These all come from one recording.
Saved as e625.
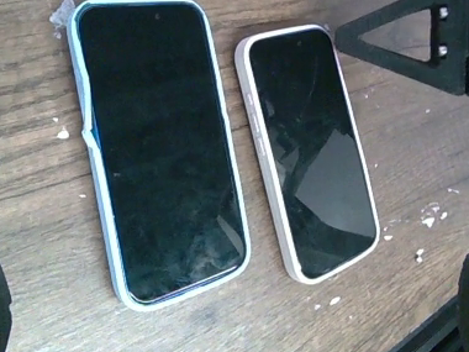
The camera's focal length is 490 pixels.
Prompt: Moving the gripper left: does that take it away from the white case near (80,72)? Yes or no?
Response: no

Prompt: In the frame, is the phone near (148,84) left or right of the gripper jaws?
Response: left

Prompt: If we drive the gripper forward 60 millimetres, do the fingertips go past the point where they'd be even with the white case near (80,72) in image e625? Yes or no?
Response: no

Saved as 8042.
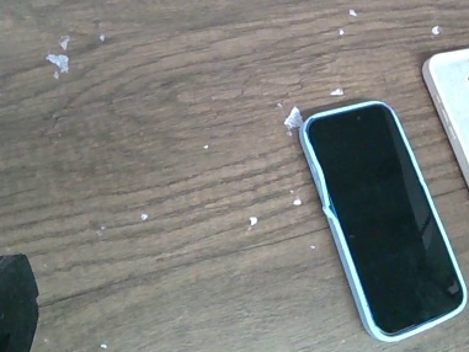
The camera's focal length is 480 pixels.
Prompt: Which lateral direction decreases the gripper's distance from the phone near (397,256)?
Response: right

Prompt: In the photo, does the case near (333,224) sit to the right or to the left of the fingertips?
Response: right

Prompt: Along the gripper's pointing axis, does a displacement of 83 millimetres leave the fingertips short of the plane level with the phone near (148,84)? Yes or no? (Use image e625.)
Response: yes

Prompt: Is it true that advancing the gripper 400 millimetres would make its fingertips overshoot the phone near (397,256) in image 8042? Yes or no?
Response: yes

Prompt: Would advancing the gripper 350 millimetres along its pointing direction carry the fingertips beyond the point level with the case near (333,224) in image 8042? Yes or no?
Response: yes

